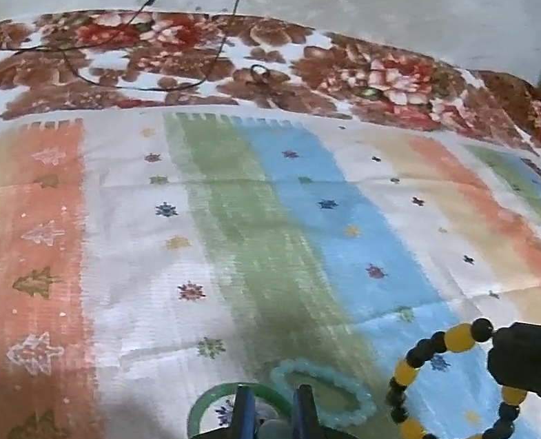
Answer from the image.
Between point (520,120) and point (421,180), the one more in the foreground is point (421,180).
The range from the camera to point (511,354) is 135 mm.
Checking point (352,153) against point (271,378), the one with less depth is point (271,378).
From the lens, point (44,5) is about 812 mm away.
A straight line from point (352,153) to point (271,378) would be 437 mm long.
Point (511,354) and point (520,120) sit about 1224 mm from each other.
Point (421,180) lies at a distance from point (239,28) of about 574 mm.
